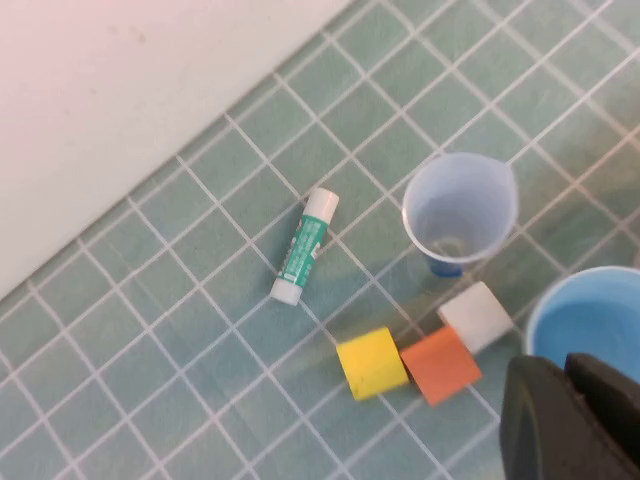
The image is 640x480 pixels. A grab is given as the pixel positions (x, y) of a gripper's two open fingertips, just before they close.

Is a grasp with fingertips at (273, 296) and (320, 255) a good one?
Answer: No

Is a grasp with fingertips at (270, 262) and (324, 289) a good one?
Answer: Yes

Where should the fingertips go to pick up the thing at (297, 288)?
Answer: [[280, 239], [334, 258]]

